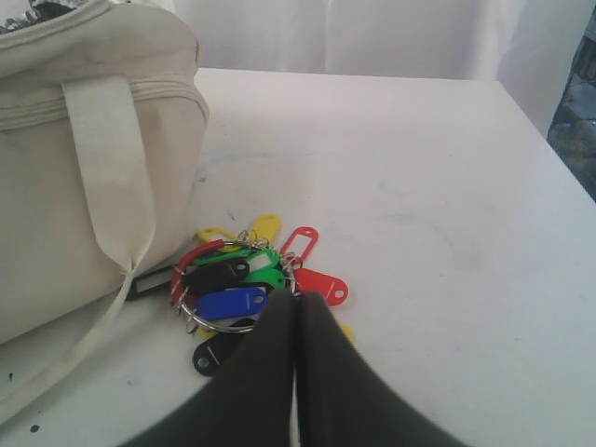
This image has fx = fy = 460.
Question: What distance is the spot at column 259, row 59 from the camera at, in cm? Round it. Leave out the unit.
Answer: 80

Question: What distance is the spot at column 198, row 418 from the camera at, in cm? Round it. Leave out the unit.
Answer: 6

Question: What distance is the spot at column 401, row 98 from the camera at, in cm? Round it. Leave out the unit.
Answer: 67

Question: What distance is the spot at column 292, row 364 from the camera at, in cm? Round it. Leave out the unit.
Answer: 10

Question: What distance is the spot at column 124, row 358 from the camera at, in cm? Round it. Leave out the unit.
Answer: 30

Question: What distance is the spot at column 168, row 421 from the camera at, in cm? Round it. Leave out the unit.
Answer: 6

